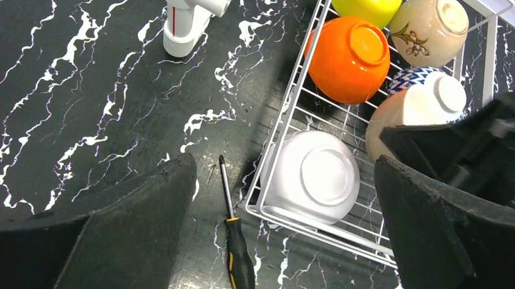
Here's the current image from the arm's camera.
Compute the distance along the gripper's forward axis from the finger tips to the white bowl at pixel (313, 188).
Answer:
5.4 cm
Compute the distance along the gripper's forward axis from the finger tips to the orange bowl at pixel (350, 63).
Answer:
19.4 cm
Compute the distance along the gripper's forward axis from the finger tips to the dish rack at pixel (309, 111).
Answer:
19.8 cm
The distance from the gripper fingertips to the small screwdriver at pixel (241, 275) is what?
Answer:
21.9 cm
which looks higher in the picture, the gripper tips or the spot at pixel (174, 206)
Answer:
the gripper tips
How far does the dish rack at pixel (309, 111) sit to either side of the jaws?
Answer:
3.1 cm to the right
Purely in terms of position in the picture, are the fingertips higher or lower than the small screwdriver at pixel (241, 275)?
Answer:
higher
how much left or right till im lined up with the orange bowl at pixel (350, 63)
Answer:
7.3 cm to the right
